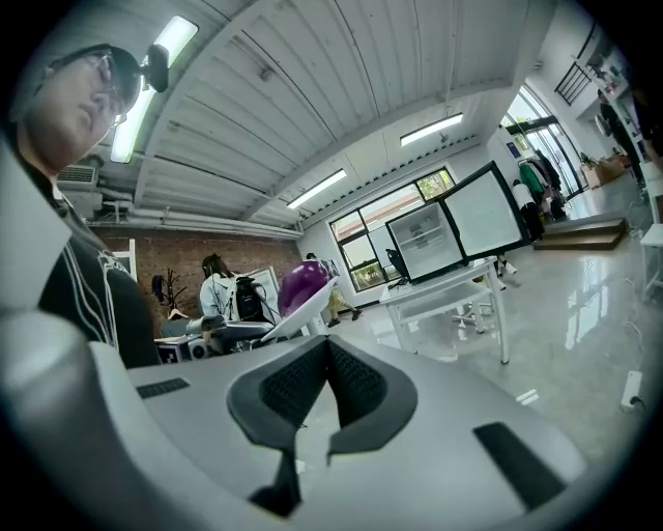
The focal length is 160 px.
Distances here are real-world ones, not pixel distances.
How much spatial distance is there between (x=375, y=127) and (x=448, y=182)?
2655 millimetres

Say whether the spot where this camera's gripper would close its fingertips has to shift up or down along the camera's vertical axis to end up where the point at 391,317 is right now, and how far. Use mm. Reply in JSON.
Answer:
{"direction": "down", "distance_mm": 336}

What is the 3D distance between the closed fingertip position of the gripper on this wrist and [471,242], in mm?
1081

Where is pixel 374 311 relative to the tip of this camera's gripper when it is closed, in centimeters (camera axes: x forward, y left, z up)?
(335.5, -100.5, -111.8)

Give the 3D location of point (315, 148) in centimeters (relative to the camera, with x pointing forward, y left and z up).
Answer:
(207.4, 24.2, 170.5)

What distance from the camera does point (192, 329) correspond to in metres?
0.19

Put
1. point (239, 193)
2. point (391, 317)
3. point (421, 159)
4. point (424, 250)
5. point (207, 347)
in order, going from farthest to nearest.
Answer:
point (421, 159)
point (239, 193)
point (424, 250)
point (391, 317)
point (207, 347)

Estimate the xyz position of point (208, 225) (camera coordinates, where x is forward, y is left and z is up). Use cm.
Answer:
(218.4, 204.3, 59.2)

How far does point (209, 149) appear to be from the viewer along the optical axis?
134.6 cm

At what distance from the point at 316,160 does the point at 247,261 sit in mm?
2262

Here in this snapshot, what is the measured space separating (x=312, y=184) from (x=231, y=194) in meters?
1.53

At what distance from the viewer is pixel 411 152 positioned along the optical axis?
9.314ft

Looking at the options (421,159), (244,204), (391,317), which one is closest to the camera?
(391,317)

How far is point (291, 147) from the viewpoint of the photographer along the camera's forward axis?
189.8 cm

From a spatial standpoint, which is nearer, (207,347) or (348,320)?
(207,347)

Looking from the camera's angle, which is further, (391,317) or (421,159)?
(421,159)

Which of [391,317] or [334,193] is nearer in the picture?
[391,317]

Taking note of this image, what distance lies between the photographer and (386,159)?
2.88m

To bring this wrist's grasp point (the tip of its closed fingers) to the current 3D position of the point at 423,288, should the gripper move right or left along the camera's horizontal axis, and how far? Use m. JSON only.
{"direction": "right", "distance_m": 0.578}

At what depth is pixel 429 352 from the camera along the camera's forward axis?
49.30 inches

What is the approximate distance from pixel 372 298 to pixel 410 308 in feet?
9.42

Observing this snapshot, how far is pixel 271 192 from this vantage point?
8.402 feet

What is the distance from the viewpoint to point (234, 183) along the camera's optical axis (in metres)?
2.00

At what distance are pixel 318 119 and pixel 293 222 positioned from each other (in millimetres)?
2983

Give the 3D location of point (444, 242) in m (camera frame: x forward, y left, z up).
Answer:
(1.068, -0.892, 0.149)

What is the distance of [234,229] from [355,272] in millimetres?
2975

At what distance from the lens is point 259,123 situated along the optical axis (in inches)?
53.17
